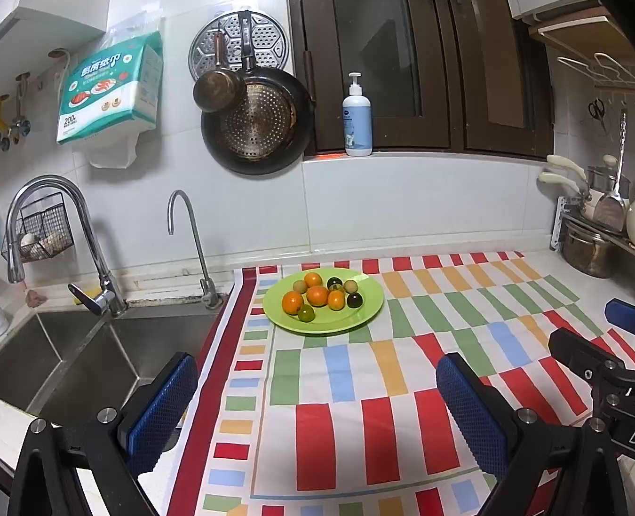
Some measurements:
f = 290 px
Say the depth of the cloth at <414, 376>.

345 millimeters

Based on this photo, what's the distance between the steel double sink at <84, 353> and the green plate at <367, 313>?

607 millimeters

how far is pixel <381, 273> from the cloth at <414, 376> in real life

307 millimeters

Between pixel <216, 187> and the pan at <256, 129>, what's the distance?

161 millimeters

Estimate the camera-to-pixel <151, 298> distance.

616 millimeters

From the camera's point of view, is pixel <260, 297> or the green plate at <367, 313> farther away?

Pixel <260, 297>

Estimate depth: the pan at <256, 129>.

505 millimeters

